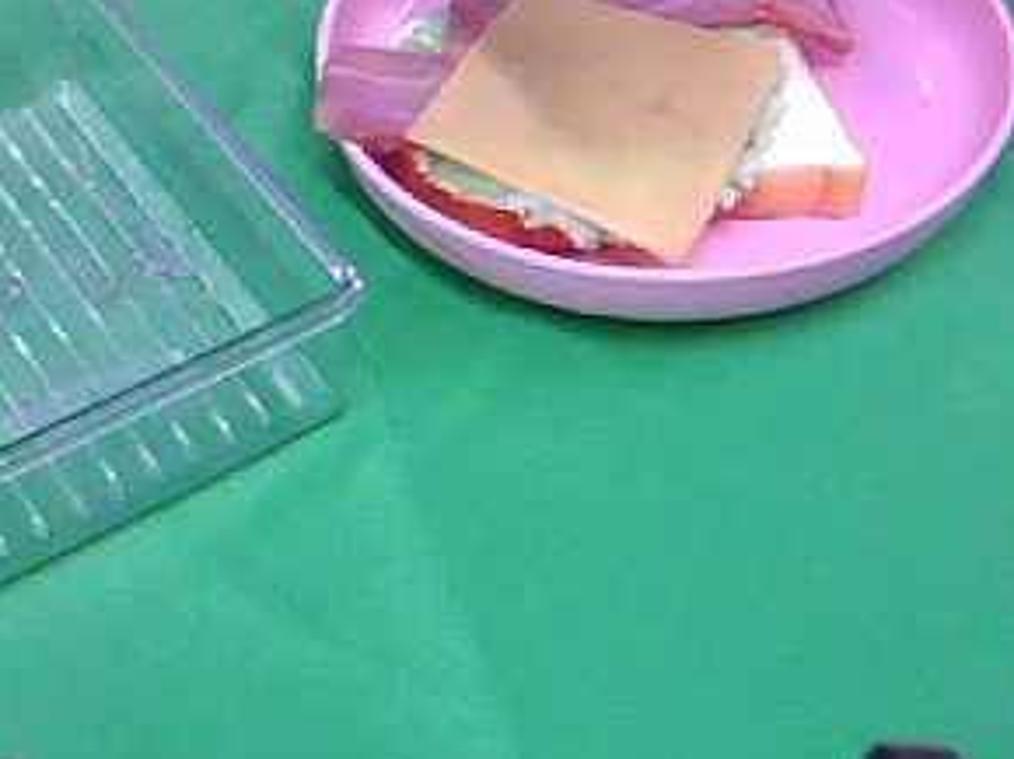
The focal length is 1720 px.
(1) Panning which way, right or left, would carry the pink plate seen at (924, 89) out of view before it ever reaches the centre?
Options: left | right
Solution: left
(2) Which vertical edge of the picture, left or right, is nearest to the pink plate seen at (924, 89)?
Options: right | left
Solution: right
